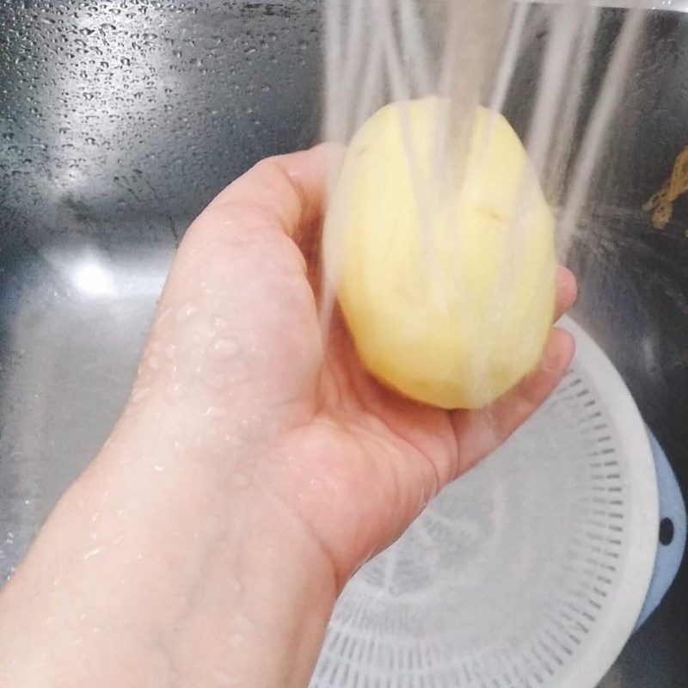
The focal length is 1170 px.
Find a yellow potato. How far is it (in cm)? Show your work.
Pixel: (443, 258)
Endpoints: (412, 101), (471, 408)
Size in pixels = √((471 - 412)² + (408 - 101)²) = 313 px
Physical size ≈ 9.3 cm
Distance from the camera = focal length × physical size / size in pixels = 1170 × 9.3 / 313 = 34.8 cm
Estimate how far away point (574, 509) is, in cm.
46.0
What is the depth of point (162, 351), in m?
0.363
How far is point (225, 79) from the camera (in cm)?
48.7
